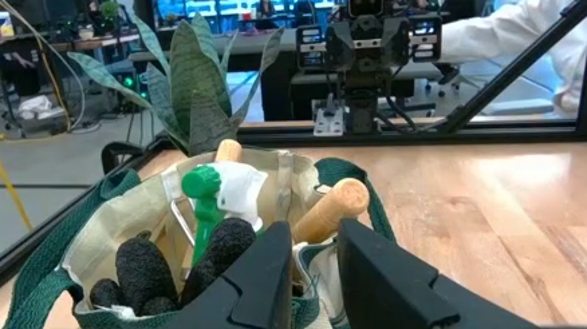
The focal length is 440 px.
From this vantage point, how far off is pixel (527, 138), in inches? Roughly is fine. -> approx. 27 in
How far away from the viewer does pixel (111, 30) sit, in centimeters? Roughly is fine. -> approx. 471 cm
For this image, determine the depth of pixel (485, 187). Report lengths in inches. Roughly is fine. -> approx. 21 in
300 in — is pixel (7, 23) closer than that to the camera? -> yes
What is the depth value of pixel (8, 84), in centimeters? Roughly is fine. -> approx. 406 cm
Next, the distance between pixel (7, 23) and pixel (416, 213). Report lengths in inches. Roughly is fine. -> approx. 174 in
